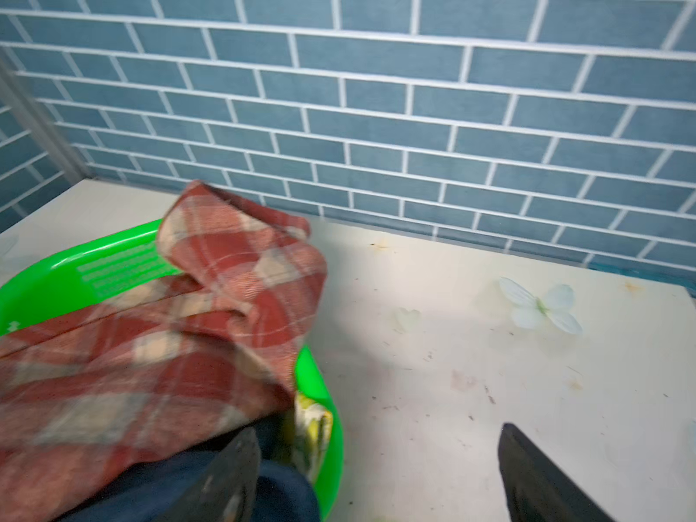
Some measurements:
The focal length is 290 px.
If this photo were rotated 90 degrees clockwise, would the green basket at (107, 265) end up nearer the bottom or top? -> top
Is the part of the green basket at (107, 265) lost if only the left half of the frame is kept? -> no
